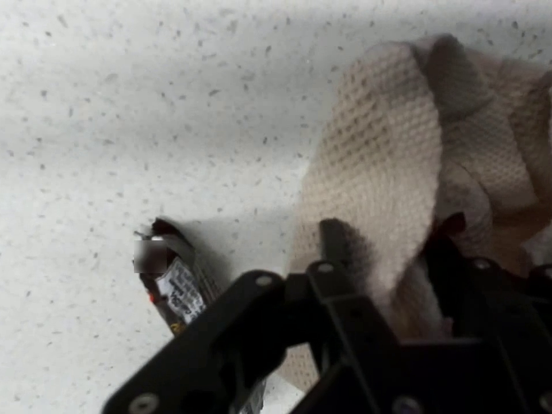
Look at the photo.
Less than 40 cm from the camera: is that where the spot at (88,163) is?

Yep

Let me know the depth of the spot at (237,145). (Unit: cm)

18.0 cm

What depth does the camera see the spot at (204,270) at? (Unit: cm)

19.7 cm

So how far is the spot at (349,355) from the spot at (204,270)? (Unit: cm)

12.4 cm

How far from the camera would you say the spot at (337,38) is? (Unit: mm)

162 mm

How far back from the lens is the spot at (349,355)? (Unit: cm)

8.3 cm

